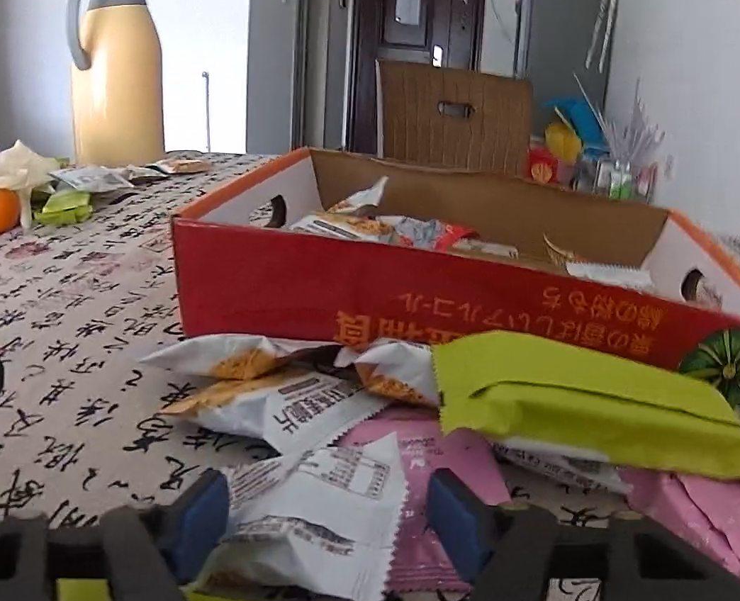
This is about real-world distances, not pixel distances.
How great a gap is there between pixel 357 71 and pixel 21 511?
4.95m

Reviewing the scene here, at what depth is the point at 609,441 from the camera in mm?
168

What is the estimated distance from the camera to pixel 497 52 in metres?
4.28

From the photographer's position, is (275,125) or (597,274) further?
(275,125)

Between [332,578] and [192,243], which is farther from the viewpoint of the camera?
[192,243]

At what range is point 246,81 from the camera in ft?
8.72

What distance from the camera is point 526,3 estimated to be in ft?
8.64

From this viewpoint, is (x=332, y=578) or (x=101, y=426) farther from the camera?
(x=101, y=426)

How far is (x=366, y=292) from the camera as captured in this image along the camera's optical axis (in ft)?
0.79

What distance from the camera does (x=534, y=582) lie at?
6.5cm

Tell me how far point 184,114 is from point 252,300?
9.559 feet

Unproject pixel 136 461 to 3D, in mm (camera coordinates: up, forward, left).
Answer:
(-63, 190, 93)

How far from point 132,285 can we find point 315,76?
389.5 centimetres

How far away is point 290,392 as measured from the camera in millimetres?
189

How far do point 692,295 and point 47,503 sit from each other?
15.73 inches

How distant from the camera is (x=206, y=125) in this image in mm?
2787

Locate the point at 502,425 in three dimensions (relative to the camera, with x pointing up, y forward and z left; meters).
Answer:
(-0.039, 0.160, -0.042)
